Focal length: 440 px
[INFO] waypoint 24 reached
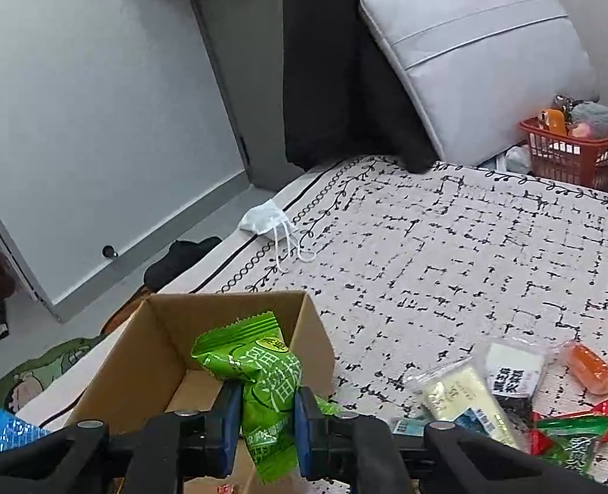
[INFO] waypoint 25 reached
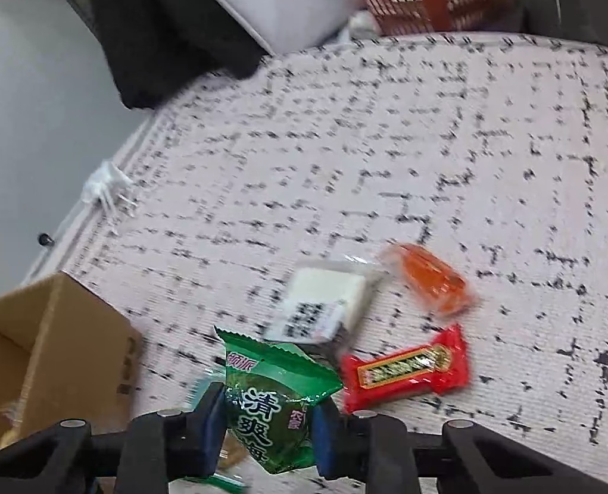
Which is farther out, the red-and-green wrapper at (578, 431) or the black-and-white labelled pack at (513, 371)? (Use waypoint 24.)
black-and-white labelled pack
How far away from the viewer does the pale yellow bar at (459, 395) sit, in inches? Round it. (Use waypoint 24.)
11
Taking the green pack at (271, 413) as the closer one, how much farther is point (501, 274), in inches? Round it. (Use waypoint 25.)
4
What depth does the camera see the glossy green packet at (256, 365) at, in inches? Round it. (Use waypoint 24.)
5
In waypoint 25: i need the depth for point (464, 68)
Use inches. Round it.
14
